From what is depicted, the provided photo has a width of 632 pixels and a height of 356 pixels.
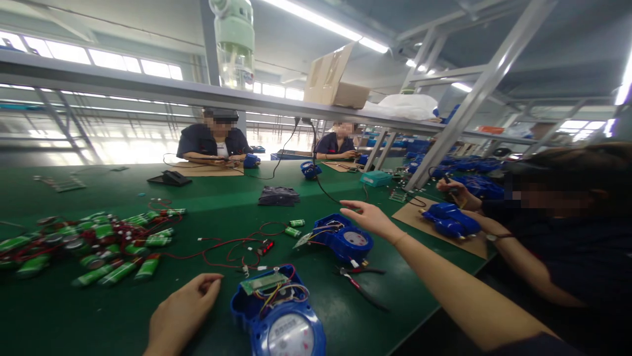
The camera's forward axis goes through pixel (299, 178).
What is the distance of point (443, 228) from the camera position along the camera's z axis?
0.55 meters

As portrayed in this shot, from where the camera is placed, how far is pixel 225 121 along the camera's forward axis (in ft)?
3.35

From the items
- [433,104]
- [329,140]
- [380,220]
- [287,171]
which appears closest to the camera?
[380,220]

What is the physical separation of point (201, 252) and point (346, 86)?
2.153 ft

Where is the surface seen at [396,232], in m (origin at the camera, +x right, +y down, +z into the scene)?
(0.184, 0.135, 0.300)

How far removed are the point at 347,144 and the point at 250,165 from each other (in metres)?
1.10

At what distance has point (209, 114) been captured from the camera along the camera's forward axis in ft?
3.35

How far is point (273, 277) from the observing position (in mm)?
254

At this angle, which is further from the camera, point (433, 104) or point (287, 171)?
point (287, 171)

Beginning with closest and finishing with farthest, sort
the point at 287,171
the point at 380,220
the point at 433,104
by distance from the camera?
the point at 380,220 → the point at 433,104 → the point at 287,171

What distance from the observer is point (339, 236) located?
0.37 meters

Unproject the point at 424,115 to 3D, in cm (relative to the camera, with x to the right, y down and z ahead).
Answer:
(41.9, -28.0, 53.1)

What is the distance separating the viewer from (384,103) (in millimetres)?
622

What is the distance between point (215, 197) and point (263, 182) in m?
0.26

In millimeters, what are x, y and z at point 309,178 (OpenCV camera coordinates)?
(61, -2, 955)

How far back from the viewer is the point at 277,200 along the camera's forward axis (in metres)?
0.65

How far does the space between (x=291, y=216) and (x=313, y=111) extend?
1.499 ft

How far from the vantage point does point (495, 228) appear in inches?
20.19

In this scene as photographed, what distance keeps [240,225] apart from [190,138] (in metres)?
0.90

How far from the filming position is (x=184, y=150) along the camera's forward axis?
0.98 meters

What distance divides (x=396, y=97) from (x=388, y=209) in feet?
2.00

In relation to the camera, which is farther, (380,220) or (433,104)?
(433,104)
